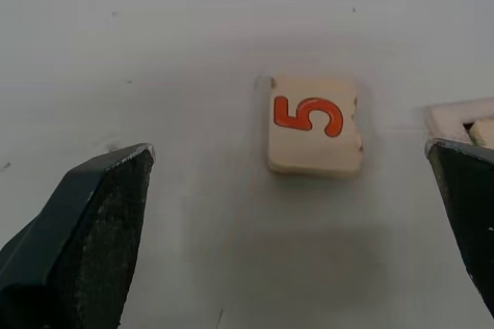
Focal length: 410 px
Input: How much jaw opening does the tile at (314, 139) require? Answer in a sentence.
Output: The tile at (314, 139) measures 2.6 cm across.
